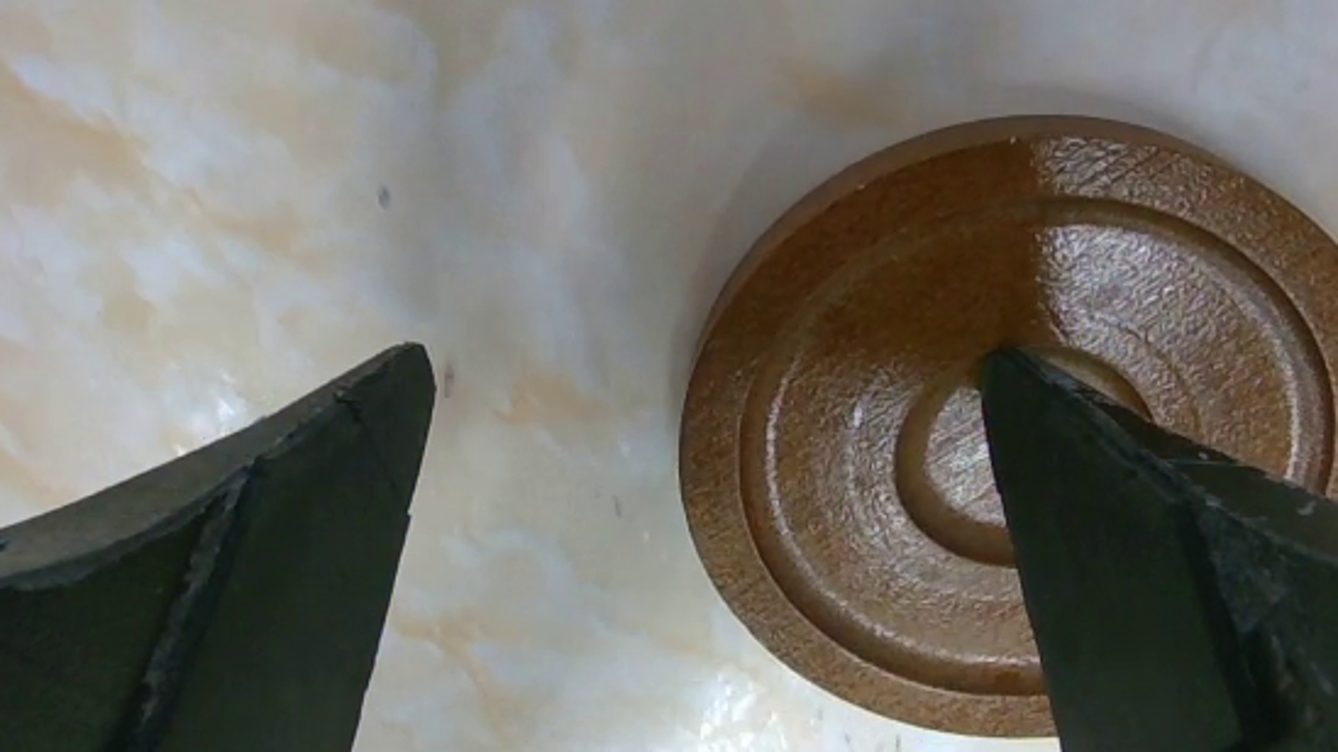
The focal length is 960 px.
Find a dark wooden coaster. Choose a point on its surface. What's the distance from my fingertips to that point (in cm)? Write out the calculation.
Where the fingertips would meet: pixel (706, 375), depth ≈ 14.9 cm
Dark wooden coaster: pixel (1097, 245), depth ≈ 13.6 cm
Ahead = object depth - fingertip depth = 13.6 - 14.9 = -1.3 cm
Right of the fingertips ≈ 5.6 cm
Down from the fingertips ≈ -2.0 cm
Straight-line distance = sqrt(ahead^2 + right^2 + down^2) = sqrt((-1.3)^2 + 5.6^2 + (-2.0)^2) = 6.1 cm
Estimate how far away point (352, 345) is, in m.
0.166
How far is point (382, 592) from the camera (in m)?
0.130
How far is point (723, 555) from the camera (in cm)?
16.0
